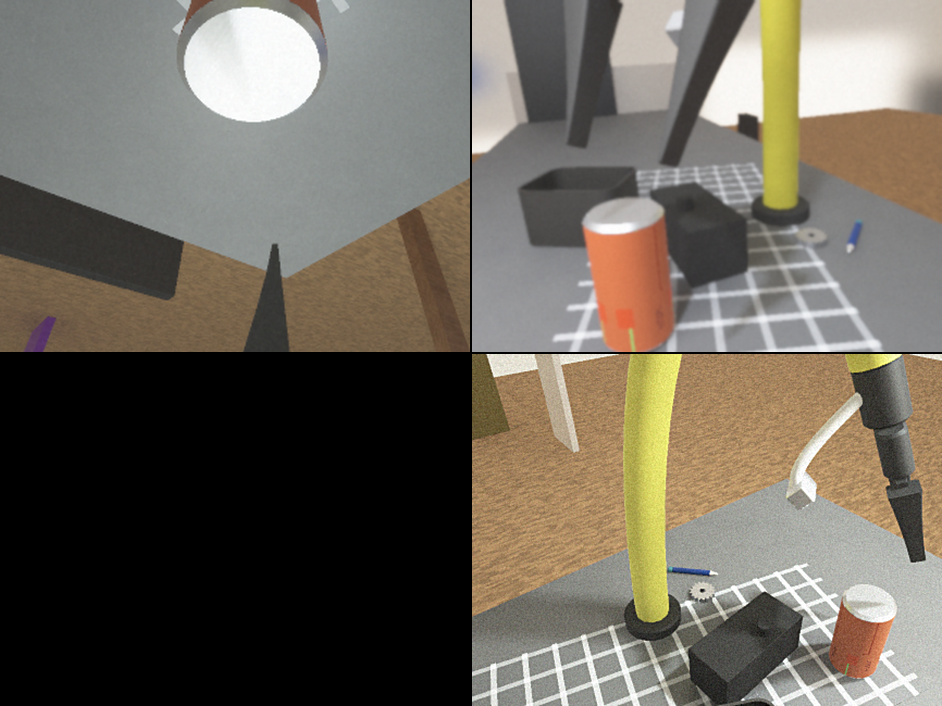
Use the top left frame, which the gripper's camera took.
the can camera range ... 14.4 cm
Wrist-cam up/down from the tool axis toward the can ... up
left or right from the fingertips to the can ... left
